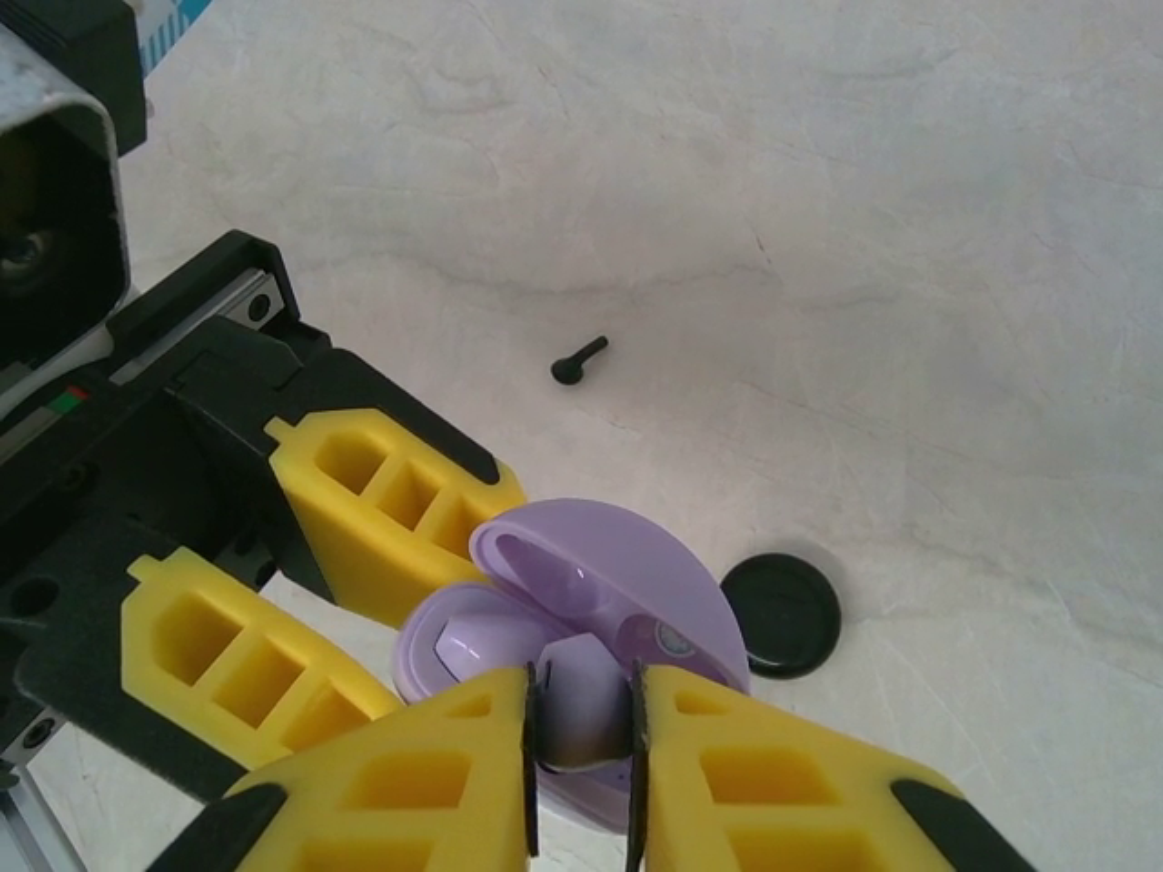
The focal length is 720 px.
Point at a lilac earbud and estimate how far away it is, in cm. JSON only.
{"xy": [584, 689], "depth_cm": 8.5}
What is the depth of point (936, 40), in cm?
36.3
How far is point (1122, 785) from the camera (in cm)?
24.4
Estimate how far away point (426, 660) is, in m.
0.100
